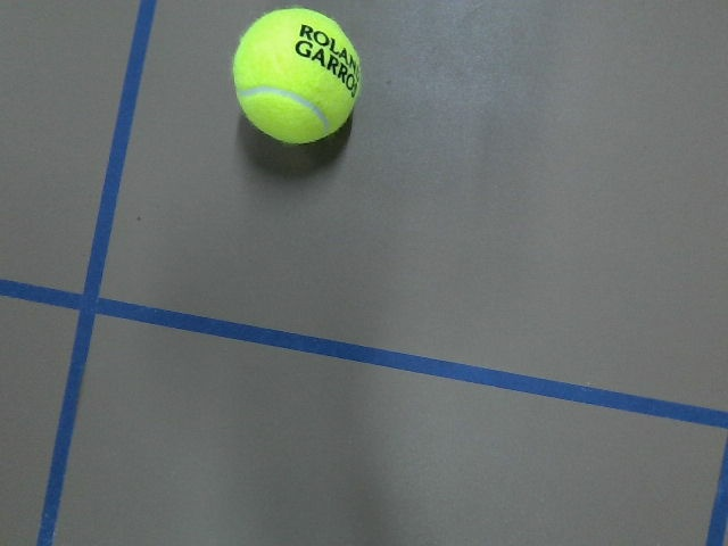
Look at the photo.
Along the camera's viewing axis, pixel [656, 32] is 31.7 cm out.
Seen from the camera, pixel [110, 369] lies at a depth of 32.8 cm.
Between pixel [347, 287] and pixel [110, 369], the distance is 15.7 cm.
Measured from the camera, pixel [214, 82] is 32.5 cm away.
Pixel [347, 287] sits 32.4 cm from the camera.
